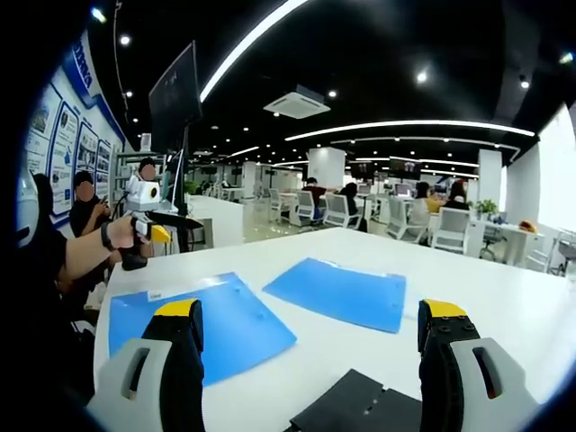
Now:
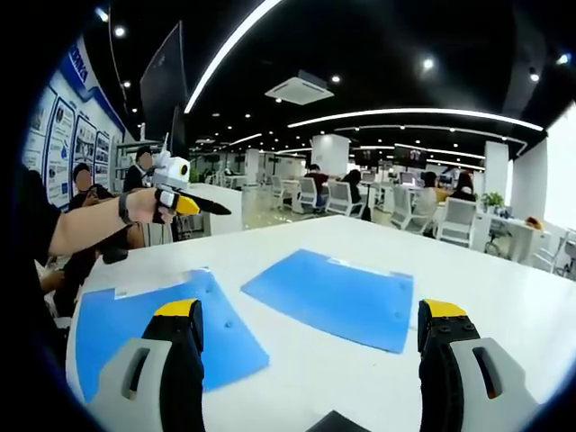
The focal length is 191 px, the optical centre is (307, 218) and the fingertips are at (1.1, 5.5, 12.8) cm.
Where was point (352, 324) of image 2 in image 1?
[357, 313]
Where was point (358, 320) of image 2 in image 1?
[362, 310]
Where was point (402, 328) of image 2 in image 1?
[397, 315]
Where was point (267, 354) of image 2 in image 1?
[295, 336]
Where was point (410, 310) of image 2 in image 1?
[404, 302]
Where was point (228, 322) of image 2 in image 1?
[259, 314]
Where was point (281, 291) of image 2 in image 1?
[296, 290]
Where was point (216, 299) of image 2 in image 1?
[247, 296]
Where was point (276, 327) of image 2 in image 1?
[297, 317]
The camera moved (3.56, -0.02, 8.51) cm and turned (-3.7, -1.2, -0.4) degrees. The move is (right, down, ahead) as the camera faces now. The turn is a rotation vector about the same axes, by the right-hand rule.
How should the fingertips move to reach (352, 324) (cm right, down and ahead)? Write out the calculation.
Match in image 1: (357, 313)
Lens distortion: noticeable, but triangulation still works here
Corrected for the turn = (357, 313) rotated by (3.7, 1.2, 0.4) degrees = (359, 299)
Disparity in y = 299 - 324 = -25 px
Pixels from centre = 299 - 218 = 81 px
Depth = (focal length × move down - pixels from centre × move ahead) / disparity = (191 × (-0.02) - 81 × 8.51) / (-25) = (-3.82 - 689.31) / (-25) = -693.13 / (-25) = 27.7 cm
Right of the camera ≈ 7.5 cm
Down from the camera ≈ 17.7 cm
Offset = (right, down, depth) - fingertips = (7.5, 17.7, 27.7) - (1.1, 5.5, 12.8) = (6.4, 12.2, 14.9) cm
Between the fingers? no
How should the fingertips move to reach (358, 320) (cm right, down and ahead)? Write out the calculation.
Match in image 1: (362, 310)
Lens distortion: noticeable, but triangulation still works here
Corrected for the turn = (362, 310) rotated by (3.7, 1.2, 0.4) degrees = (364, 296)
Disparity in y = 296 - 320 = -24 px
Pixels from centre = 296 - 218 = 78 px
Depth = (focal length × move down - pixels from centre × move ahead) / disparity = (191 × (-0.02) - 78 × 8.51) / (-24) = (-3.82 - 663.78) / (-24) = -667.6 / (-24) = 27.8 cm
Right of the camera ≈ 8.6 cm
Down from the camera ≈ 17.2 cm
Offset = (right, down, depth) - fingertips = (8.6, 17.2, 27.8) - (1.1, 5.5, 12.8) = (7.5, 11.7, 15.0) cm
Between the fingers? no
